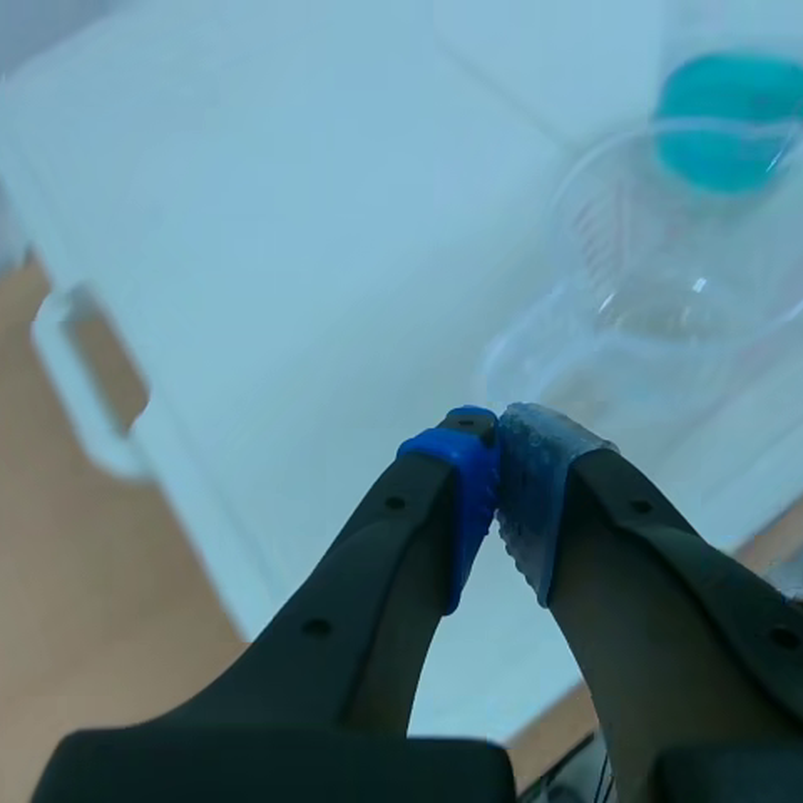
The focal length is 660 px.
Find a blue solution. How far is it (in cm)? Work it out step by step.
Pixel: (735, 126)
Edge pixels: (660, 104), (799, 139)
Size in pixels = √((799 - 660)² + (139 - 104)²) = 143 px
Physical size ≈ 6.8 cm
Distance from the camera = focal length × physical size / size in pixels = 660 × 6.8 / 143 = 31.4 cm
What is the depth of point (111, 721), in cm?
48.3
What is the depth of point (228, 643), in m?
0.497
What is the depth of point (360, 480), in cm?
29.9
